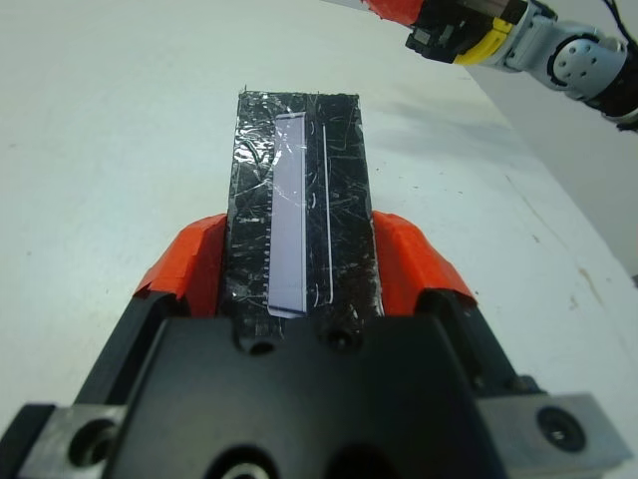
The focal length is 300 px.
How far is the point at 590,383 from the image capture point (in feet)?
0.457

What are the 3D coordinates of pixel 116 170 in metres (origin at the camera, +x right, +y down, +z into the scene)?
(-0.114, -0.050, 0.184)

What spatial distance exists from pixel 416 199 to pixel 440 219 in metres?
0.023

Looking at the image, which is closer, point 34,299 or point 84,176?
point 34,299

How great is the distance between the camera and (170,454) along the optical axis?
4.1 centimetres

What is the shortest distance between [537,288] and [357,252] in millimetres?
137

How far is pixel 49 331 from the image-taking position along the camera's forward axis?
0.117 metres

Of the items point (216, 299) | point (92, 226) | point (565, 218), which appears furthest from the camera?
point (565, 218)

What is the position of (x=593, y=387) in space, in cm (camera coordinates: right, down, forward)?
(13.9, 6.5, 13.8)

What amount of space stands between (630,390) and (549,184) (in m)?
0.188

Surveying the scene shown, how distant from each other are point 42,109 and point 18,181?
8.5 cm

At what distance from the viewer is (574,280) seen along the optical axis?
18.5cm

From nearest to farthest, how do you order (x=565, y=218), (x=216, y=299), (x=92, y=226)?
1. (x=216, y=299)
2. (x=92, y=226)
3. (x=565, y=218)

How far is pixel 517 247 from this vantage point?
198 millimetres

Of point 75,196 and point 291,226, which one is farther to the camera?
point 75,196

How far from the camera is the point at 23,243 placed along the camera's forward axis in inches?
5.51

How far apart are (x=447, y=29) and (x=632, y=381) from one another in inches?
10.52

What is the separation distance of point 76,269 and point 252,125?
0.104m

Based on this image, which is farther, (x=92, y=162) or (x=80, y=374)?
(x=92, y=162)

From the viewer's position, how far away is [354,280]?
0.352 feet

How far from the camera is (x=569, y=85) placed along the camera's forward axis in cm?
23.8

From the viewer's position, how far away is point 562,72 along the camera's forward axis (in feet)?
0.766

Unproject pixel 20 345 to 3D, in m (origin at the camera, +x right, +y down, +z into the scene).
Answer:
(-0.107, 0.036, 0.112)
